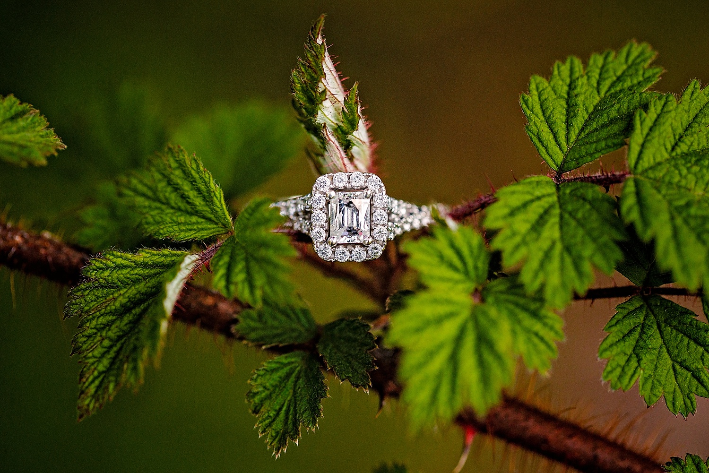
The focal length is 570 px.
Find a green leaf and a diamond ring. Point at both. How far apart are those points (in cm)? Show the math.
Green leaf: pixel (123, 318), depth ≈ 6.0 cm
Diamond ring: pixel (351, 215), depth ≈ 6.9 cm
Gap in the image plane ≈ 2.6 cm
Depth gap = 6.9 - 6.0 = 0.9 cm
Straight-line distance = sqrt(gap in the image plane^2 + depth gap^2) = sqrt(2.6^2 + 0.9^2) = 2.8 cm
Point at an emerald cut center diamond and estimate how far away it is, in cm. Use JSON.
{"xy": [350, 218], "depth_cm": 7.0}
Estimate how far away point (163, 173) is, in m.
0.067
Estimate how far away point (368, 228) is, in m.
0.070
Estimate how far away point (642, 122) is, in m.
0.059
